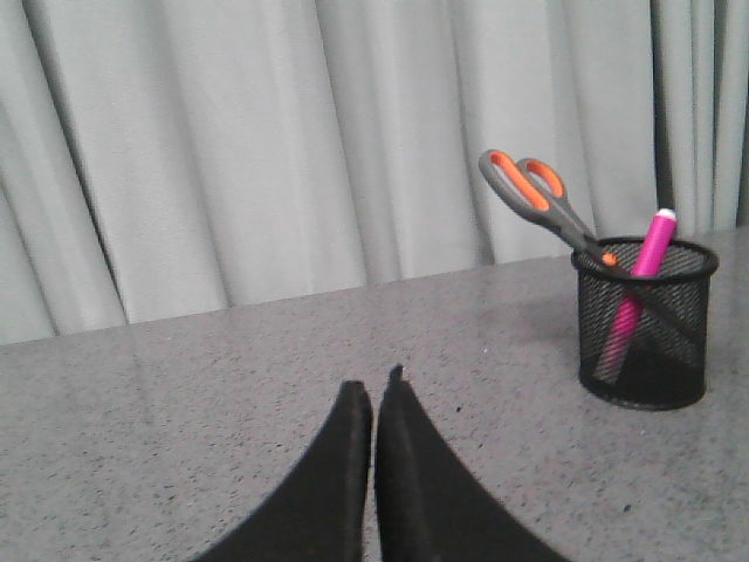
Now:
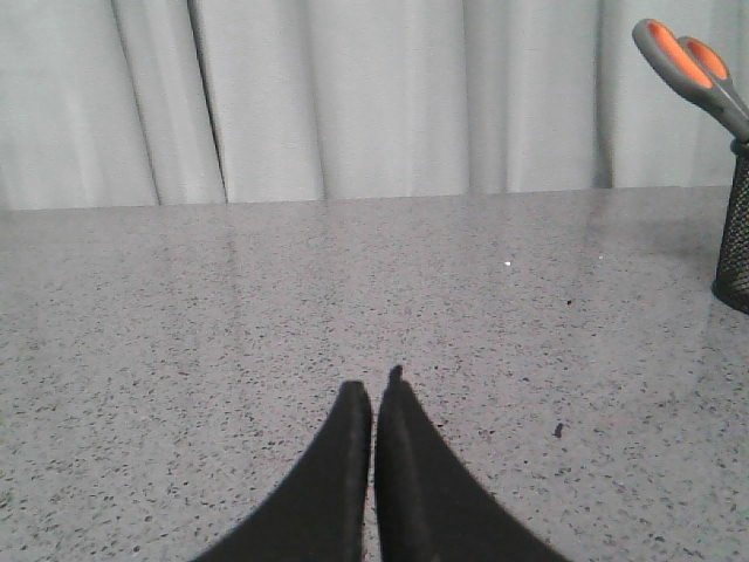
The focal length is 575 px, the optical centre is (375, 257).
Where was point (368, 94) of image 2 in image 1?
[259, 204]
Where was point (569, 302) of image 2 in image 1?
[458, 409]
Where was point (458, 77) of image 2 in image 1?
[342, 183]
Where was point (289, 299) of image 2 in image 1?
[196, 444]
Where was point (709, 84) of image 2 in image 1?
[547, 206]
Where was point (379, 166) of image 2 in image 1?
[278, 269]
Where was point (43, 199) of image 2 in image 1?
out of view
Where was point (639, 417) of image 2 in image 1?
hidden
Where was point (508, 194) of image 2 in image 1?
[402, 282]
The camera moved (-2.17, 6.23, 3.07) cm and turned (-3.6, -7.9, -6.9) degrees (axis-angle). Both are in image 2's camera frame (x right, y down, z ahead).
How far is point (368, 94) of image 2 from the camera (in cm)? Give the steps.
In image 1: (259, 204)
Lens distortion: small
With the camera's turn undone = (259, 204) rotated by (3.6, 7.9, 6.9) degrees = (348, 160)
Disparity in y = 160 - 94 = 66 px
Pixels from centre = 160 - 257 = -97 px
Depth = (focal length * move down - pixels from centre * move ahead) / disparity = (575 * 6.23 - (-97) * 3.07) / 66 = (3582.25 - (-297.79)) / 66 = 3880.04 / 66 = 58.8 cm
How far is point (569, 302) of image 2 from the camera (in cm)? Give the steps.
In image 1: (458, 409)
Lens distortion: small
With the camera's turn undone = (458, 409) rotated by (3.6, 7.9, 6.9) degrees = (522, 388)
Disparity in y = 388 - 302 = 86 px
Pixels from centre = 388 - 257 = 131 px
Depth = (focal length * move down - pixels from centre * move ahead) / disparity = (575 * 6.23 - 131 * 3.07) / 86 = (3582.25 - 402.17) / 86 = 3180.08 / 86 = 37.0 cm
